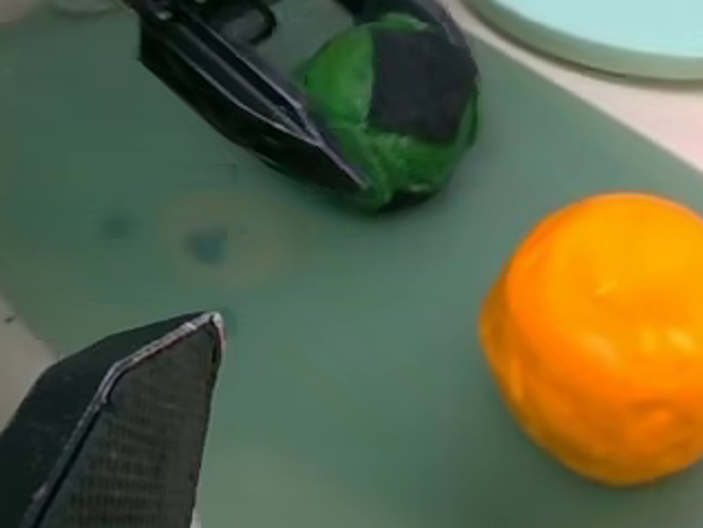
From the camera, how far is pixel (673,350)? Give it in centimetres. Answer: About 18.7 centimetres.
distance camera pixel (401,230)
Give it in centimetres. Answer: About 28.0 centimetres.
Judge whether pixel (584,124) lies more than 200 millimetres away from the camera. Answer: Yes.
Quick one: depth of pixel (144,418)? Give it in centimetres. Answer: About 8.1 centimetres.
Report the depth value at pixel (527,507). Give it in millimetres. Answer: About 213 millimetres.
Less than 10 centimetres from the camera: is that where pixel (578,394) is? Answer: No.
